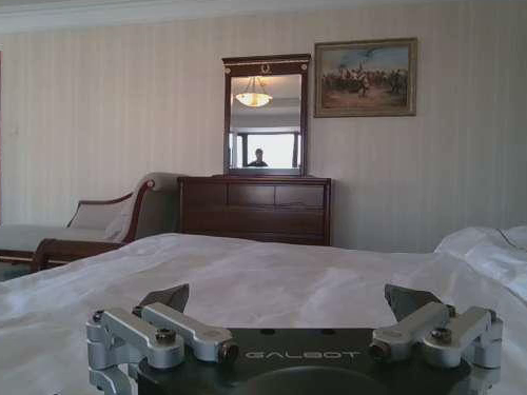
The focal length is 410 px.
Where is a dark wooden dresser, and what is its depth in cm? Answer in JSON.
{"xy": [276, 210], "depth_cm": 296.8}
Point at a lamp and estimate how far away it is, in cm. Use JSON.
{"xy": [250, 97], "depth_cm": 343.1}
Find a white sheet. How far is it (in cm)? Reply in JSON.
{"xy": [10, 337], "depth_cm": 51.5}
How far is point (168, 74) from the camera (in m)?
3.63
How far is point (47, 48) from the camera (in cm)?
386.6
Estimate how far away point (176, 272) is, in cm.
93.1
